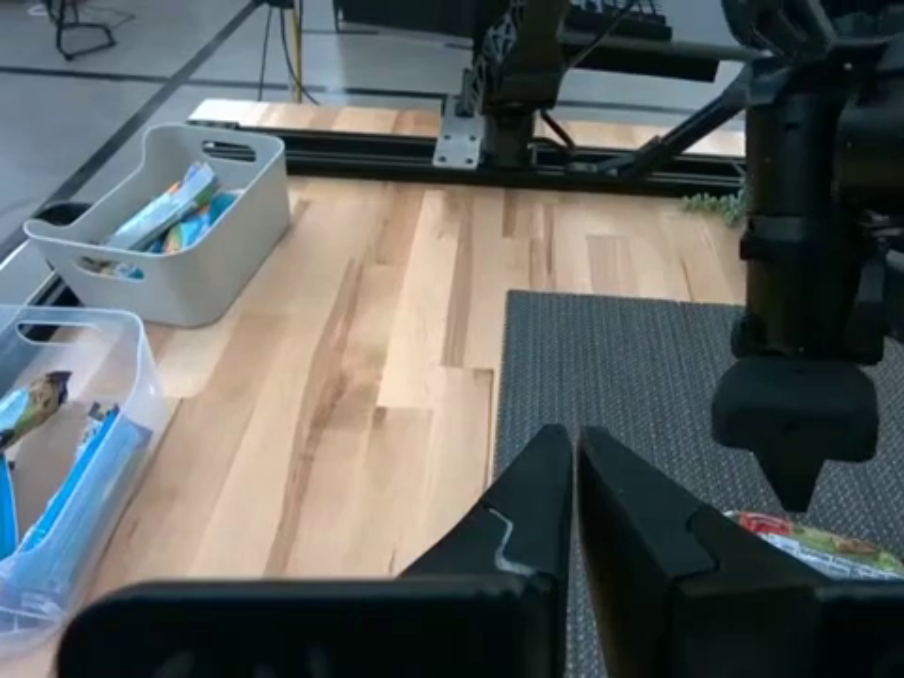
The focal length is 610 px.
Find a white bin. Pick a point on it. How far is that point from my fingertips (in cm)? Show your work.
Where the fingertips would meet: at (574, 451), depth ≈ 11.0 cm
White bin: at (187, 289), depth ≈ 47.8 cm
Forward = object depth − fingertip depth = 47.8 − 11.0 = 36.8 cm
Right of the fingertips ≈ -27.0 cm
Down from the fingertips ≈ -6.3 cm
Total distance = √(forward² + right² + down²) = √(36.8² + (-27.0)² + (-6.3)²) = 46.1 cm
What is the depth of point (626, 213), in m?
0.666
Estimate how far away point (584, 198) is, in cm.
68.3
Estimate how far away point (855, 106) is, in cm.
22.4
